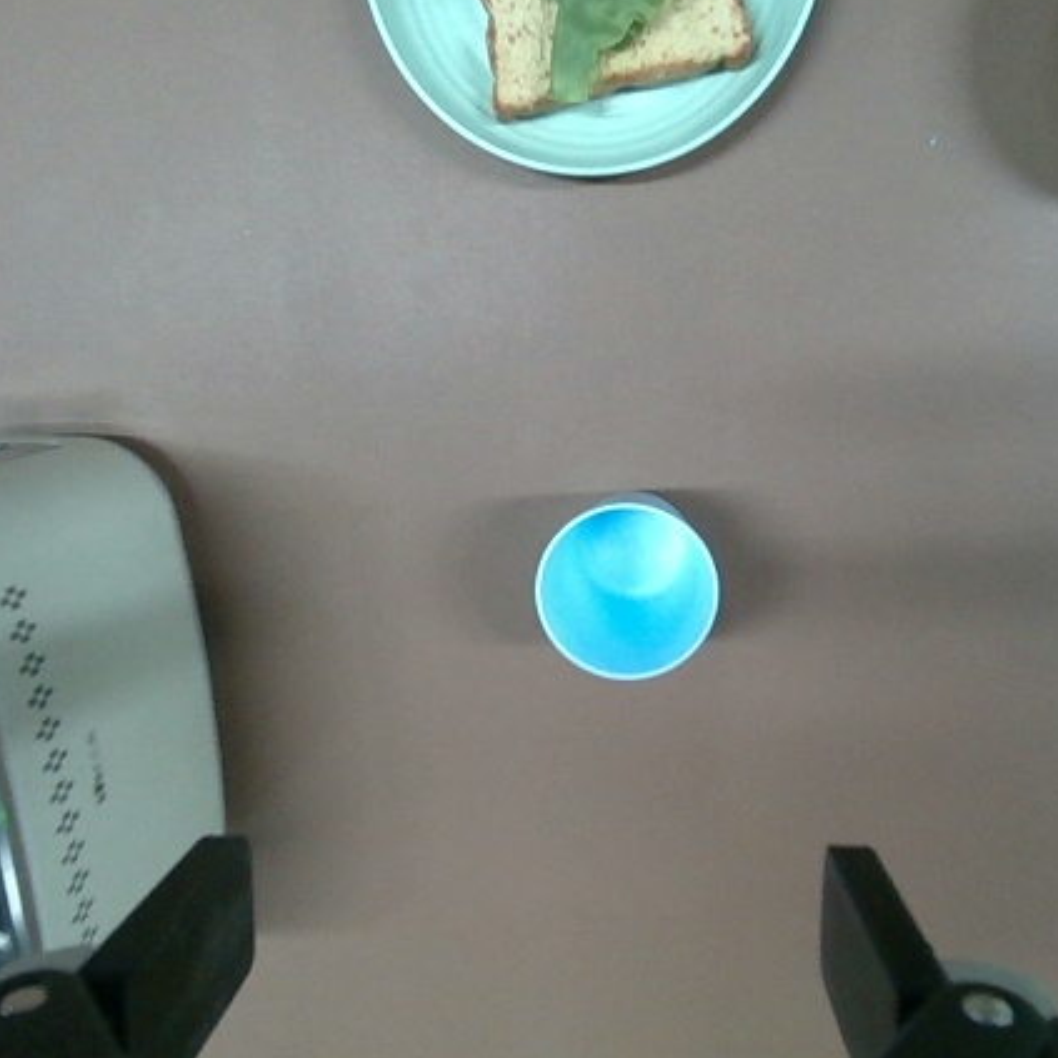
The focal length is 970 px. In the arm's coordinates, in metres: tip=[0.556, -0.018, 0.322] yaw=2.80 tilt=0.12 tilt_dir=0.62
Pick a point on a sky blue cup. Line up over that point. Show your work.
Sky blue cup: at (629, 584)
Going straight down, the gripper lands at: (624, 535)
Offset right in the image ≈ 0.001 m
Offset up in the image ≈ -0.025 m
Image right, in the arm's axes = (cos(yaw), sin(yaw)) = (cos(2.80), sin(2.80)) = (-0.942, 0.335)
Image up, in the arm's axes = (-sin(yaw), cos(yaw)) = (-0.335, -0.942)
Move = offset right × image right + offset up × image up = 0.001 × (-0.942, 0.335) + (-0.025) × (-0.335, -0.942) = (0.007, 0.024) m
Target = tip + move = (0.556, -0.018) + (0.007, 0.024) = (0.563, 0.006) m
Distance to move = √(0.007² + 0.024²) = 0.025 m
Lined up before moving (within 0.02 m)? 0.025 ≥ 0.02, so no
